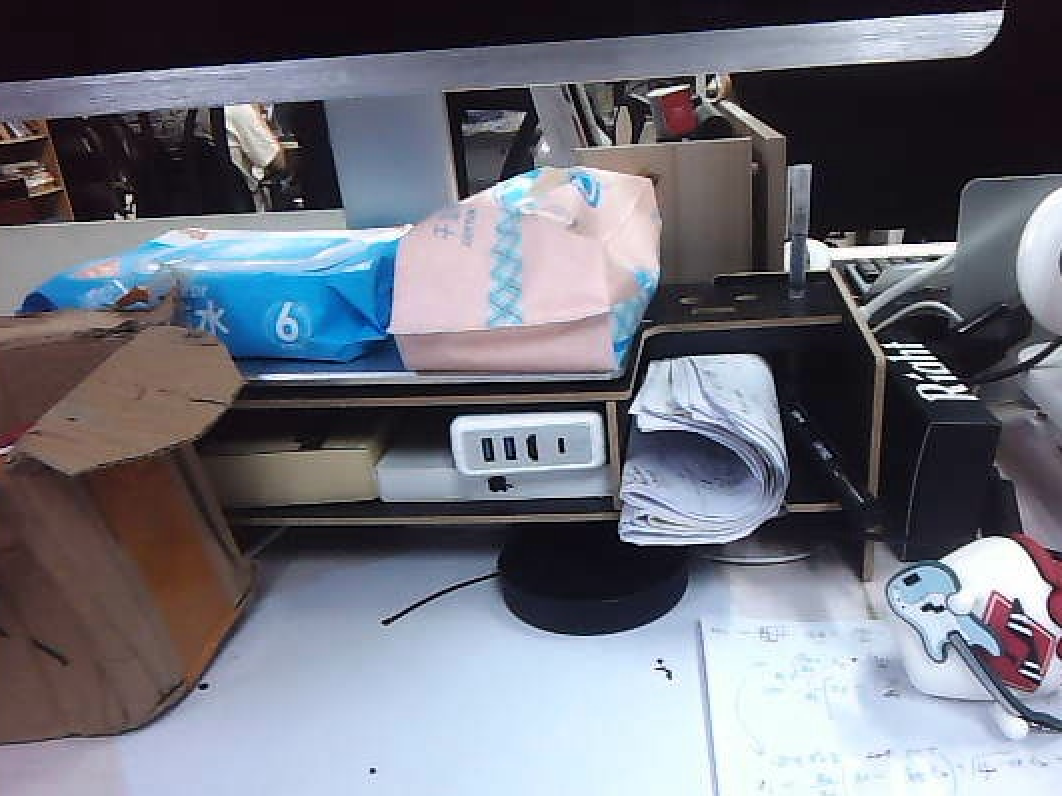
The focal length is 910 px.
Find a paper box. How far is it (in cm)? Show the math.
Pixel: (113, 571)
Edges: (115, 349), (115, 731)
Span in pixels = 731 - 349 = 382 px
True span ≈ 16.2 cm
Distance = focal length × true span / span in pixels = 910 × 16.2 / 382 = 38.6 cm
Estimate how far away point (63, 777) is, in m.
0.368
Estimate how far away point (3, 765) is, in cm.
37.6
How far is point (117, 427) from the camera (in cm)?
34.2
